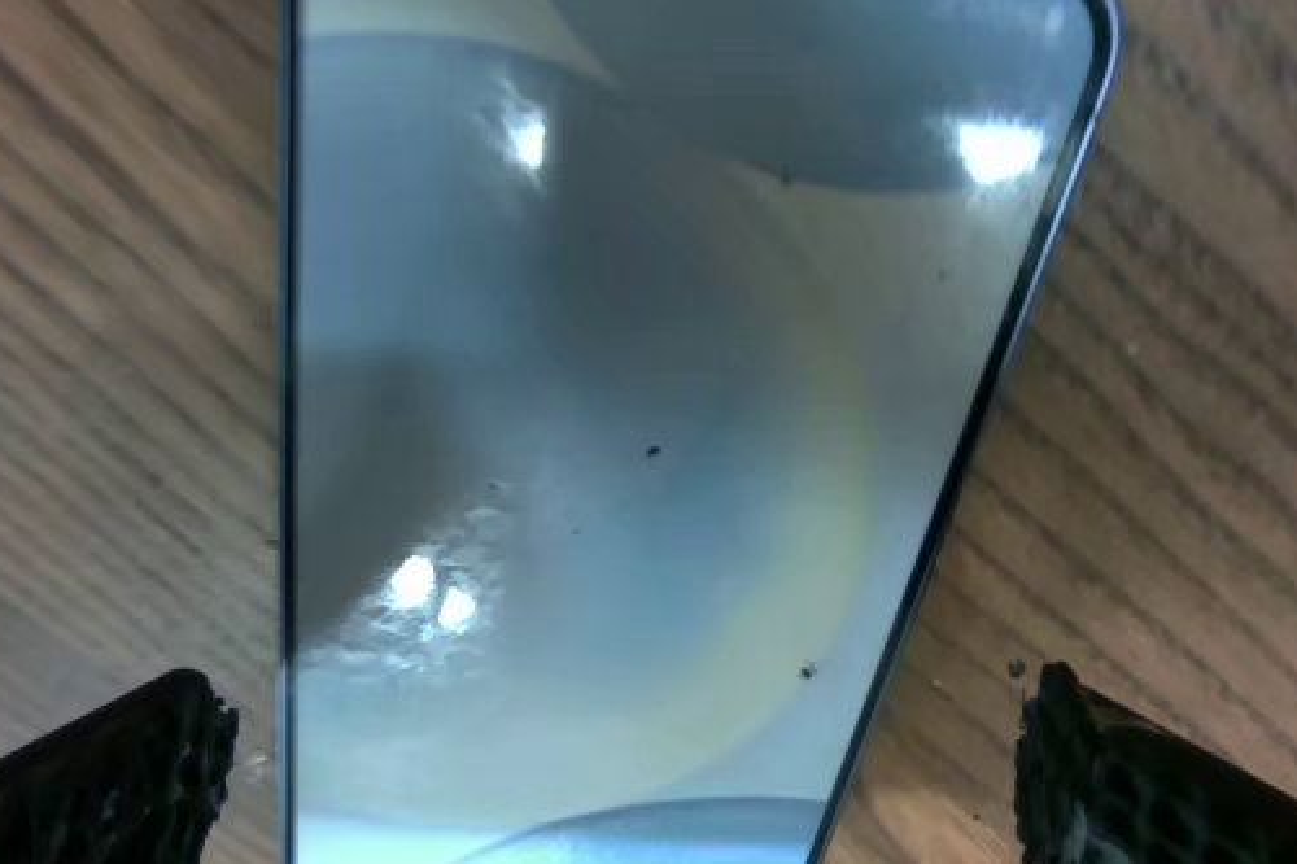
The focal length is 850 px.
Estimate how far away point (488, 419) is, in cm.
9.4
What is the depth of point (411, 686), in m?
0.11
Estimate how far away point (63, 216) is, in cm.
9.2
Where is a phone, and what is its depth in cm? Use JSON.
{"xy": [678, 175], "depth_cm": 8.2}
